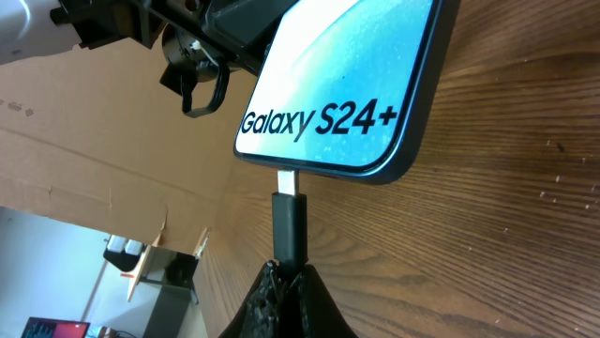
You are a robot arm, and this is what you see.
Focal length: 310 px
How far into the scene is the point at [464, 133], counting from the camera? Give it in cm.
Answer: 22.4
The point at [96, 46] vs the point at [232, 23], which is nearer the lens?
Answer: point at [232, 23]
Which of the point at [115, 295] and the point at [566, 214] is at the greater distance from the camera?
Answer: point at [115, 295]
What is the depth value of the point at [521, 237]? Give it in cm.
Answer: 16.8
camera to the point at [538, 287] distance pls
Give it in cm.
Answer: 15.3
